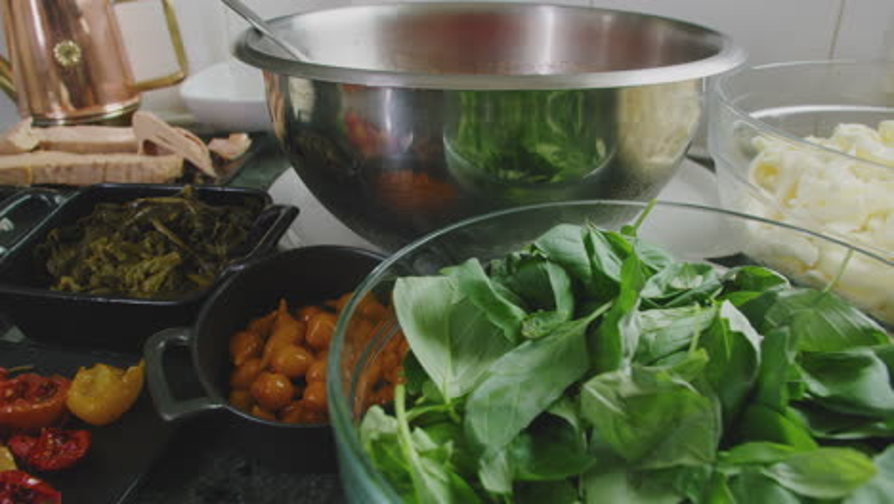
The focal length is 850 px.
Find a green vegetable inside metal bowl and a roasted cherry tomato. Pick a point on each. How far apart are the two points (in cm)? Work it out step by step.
Green vegetable inside metal bowl: pixel (148, 245), depth ≈ 62.1 cm
Roasted cherry tomato: pixel (50, 449), depth ≈ 45.7 cm
Difference across the image ≈ 11.1 cm
Depth difference = 62.1 − 45.7 = 16.4 cm
Straight-line distance = √(difference across the image² + depth difference²) = √(11.1² + 16.4²) = 19.8 cm
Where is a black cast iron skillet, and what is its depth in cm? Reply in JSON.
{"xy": [232, 319], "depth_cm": 51.0}
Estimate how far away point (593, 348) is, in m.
0.36
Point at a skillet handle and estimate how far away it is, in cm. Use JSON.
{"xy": [161, 378], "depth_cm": 43.9}
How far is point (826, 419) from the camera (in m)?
0.36
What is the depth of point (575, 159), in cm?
51.9
